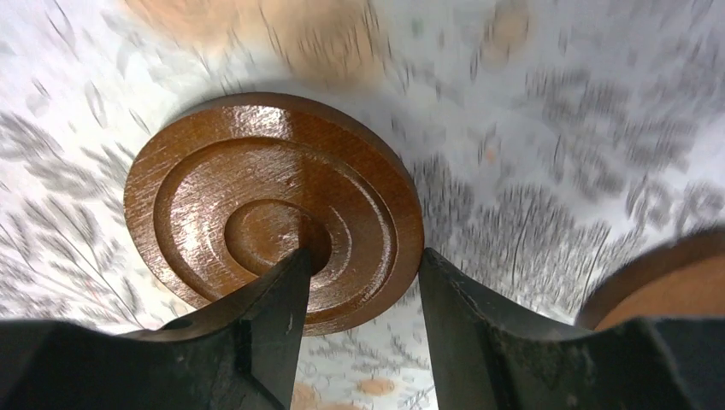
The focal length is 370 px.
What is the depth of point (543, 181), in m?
0.13
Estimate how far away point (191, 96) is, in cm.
11.8
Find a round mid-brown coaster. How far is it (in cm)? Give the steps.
Location: (265, 178)
Edge pixels: (130, 172), (422, 246)
Apparent size = √((422 - 130)² + (246 - 172)²) = 301 px
Real size ≈ 10.7 cm
Distance from the camera = focal length · real size / apparent size = 370 · 10.7 / 301 = 13.2 cm
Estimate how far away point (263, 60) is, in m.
0.11
